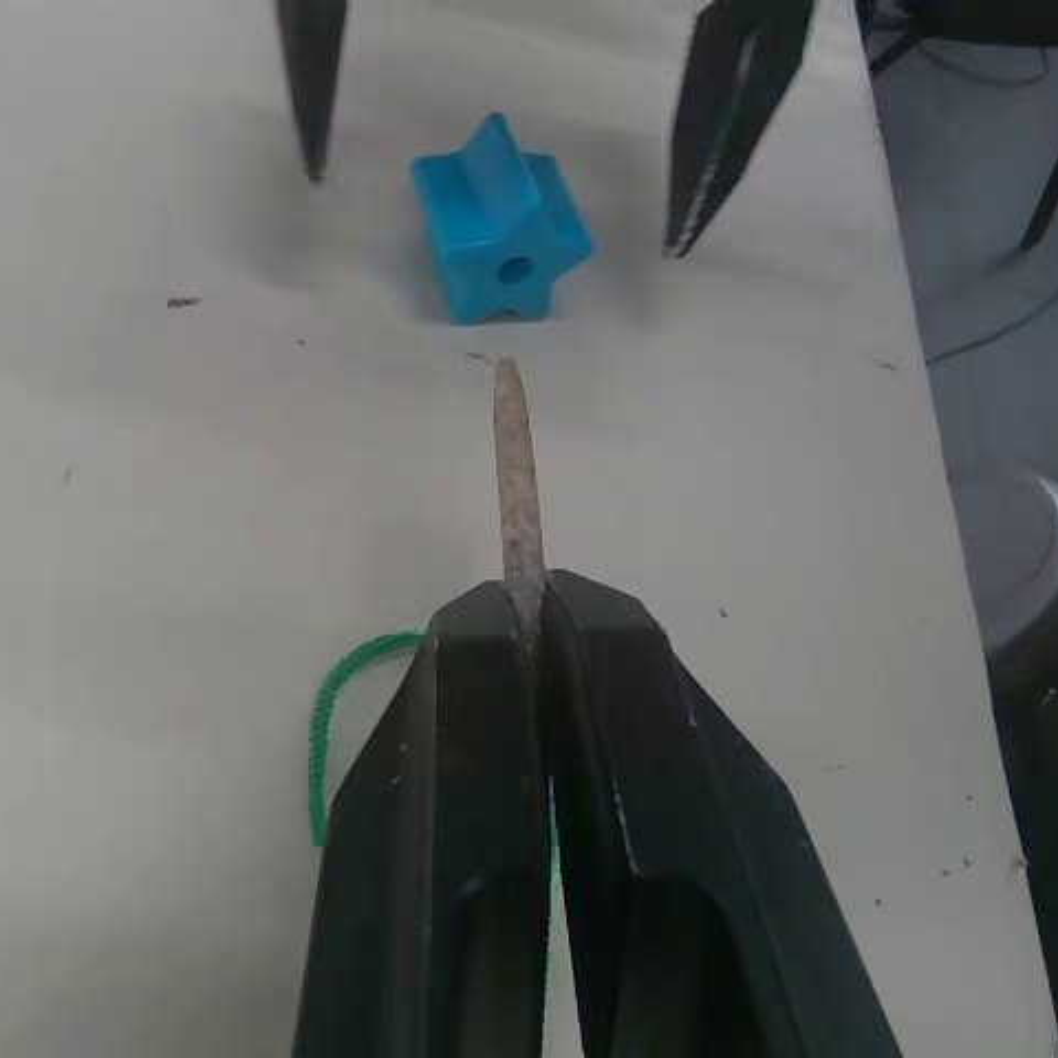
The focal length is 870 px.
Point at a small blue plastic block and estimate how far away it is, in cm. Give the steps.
Location: (505, 230)
Endpoints: (475, 135), (534, 318)
Size in pixels = sqrt((534 - 475)^2 + (318 - 135)^2) = 192 px
Physical size ≈ 3.8 cm
Depth = focal length * physical size / size in pixels = 870 * 3.8 / 192 = 17.2 cm
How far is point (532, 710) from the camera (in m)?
0.069
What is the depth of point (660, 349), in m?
0.190
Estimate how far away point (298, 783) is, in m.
0.127
